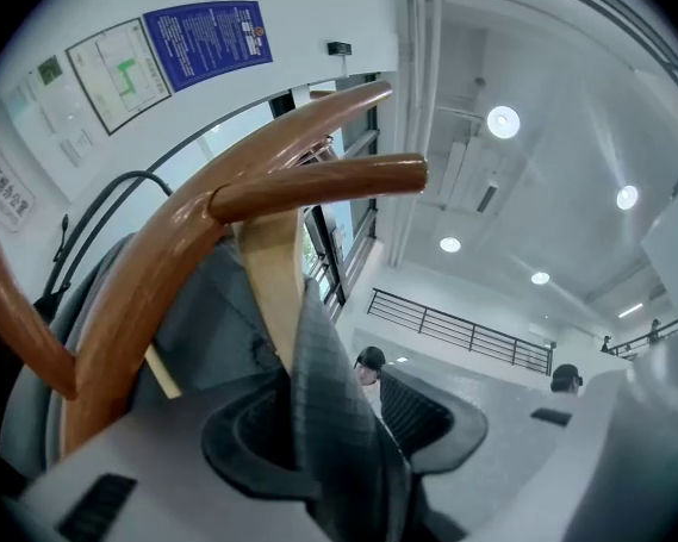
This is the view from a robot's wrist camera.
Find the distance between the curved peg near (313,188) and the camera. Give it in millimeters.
77 millimeters
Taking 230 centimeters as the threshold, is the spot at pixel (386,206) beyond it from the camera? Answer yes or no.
yes
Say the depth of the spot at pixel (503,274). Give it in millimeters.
4163 millimeters
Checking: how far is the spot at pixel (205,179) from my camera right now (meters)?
0.074 meters
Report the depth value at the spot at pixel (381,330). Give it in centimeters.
473.1 centimeters
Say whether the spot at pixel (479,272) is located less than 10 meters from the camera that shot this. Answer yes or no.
yes
